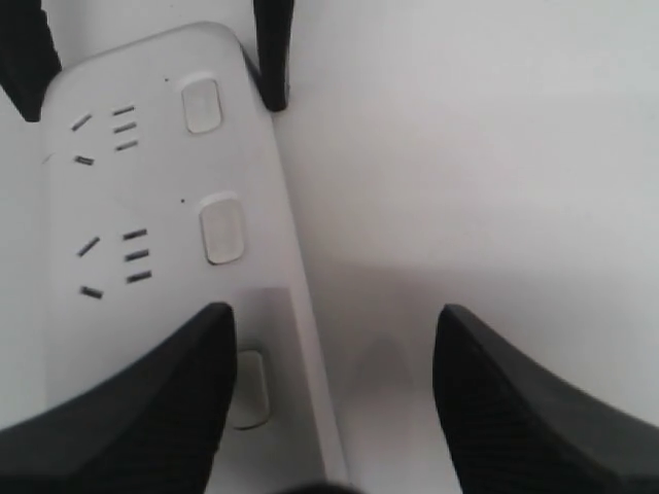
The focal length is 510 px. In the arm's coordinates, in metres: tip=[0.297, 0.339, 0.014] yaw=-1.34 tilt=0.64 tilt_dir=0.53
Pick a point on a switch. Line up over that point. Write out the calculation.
Switch: pixel (250, 386)
Where the gripper would land: (352, 366)
Offset right in the picture ≈ -0.021 m
Offset up in the picture ≈ -0.005 m
Picture right, in the arm's axes = (cos(yaw), sin(yaw)) = (cos(-1.34), sin(-1.34)) = (0.229, -0.973)
Picture up, in the arm's axes = (-sin(yaw), cos(yaw)) = (0.973, 0.229)
Move = offset right × picture right + offset up × picture up = -0.021 × (0.229, -0.973) + (-0.005) × (0.973, 0.229) = (-0.010, 0.019) m
Goal = tip + move = (0.297, 0.339) + (-0.010, 0.019) = (0.287, 0.358) m
Length of the move = √((-0.010)² + 0.019²) = 0.021 m
Lined up before moving (within 0.02 m)? 0.021 ≥ 0.02, so no
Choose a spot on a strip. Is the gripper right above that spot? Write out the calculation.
Strip: pixel (155, 196)
Where the gripper would land: (352, 366)
Offset right in the picture ≈ -0.053 m
Offset up in the picture ≈ 0.045 m
Picture right, in the arm's axes = (cos(yaw), sin(yaw)) = (cos(-1.34), sin(-1.34)) = (0.229, -0.973)
Picture up, in the arm's axes = (-sin(yaw), cos(yaw)) = (0.973, 0.229)
Move = offset right × picture right + offset up × picture up = -0.053 × (0.229, -0.973) + 0.045 × (0.973, 0.229) = (0.032, 0.062) m
Goal = tip + move = (0.297, 0.339) + (0.032, 0.062) = (0.329, 0.401) m
Length of the move = √(0.032² + 0.062²) = 0.070 m
Lined up (within 0.02 m)? 0.070 ≥ 0.02, so no
